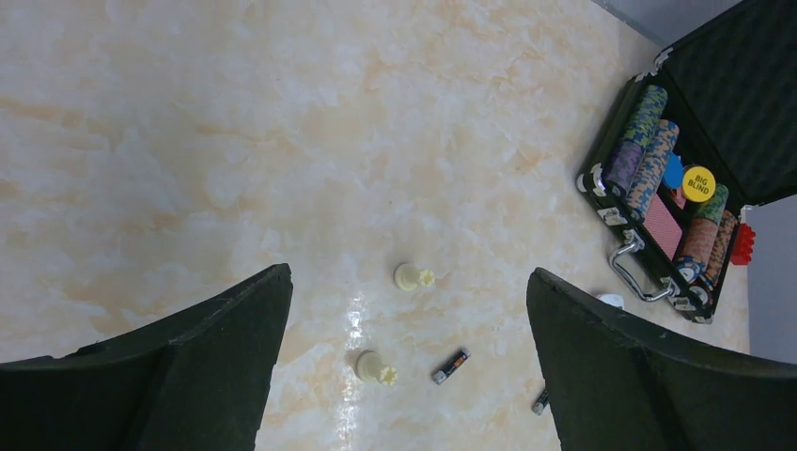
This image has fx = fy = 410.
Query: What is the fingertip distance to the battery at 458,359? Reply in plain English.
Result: The battery at 458,359 is 257mm away.
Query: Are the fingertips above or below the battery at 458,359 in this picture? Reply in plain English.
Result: In the picture, the fingertips are above the battery at 458,359.
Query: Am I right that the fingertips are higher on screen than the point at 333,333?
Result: Yes.
